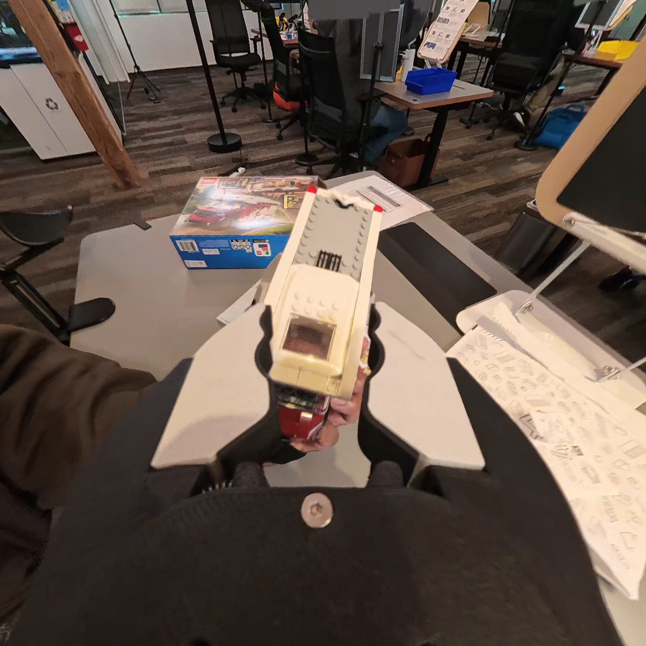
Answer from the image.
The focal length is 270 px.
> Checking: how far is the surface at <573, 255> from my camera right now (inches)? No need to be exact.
15 inches
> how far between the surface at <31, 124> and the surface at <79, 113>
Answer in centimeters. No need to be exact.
118 centimeters
